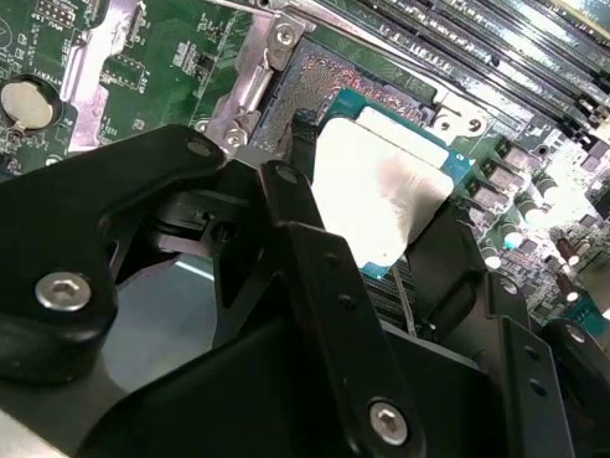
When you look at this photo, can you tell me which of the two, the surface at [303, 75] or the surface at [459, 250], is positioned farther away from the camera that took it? the surface at [303, 75]
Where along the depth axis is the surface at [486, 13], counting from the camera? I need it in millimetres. approx. 168 mm
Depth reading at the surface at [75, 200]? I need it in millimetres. approx. 78 mm
